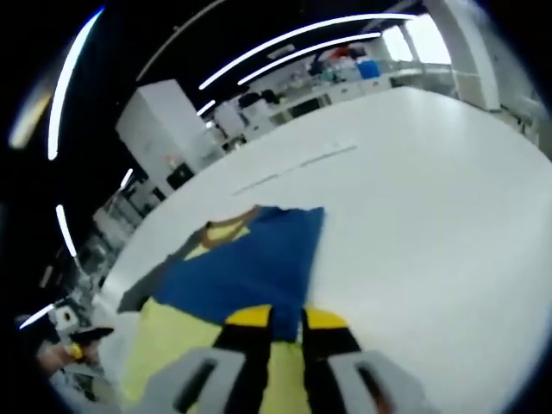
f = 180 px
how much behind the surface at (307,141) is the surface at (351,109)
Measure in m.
0.068 metres

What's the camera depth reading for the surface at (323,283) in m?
0.147 metres

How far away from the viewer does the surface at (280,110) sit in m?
2.003 metres

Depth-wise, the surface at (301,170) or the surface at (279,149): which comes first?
the surface at (301,170)

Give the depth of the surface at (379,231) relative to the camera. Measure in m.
0.153 metres

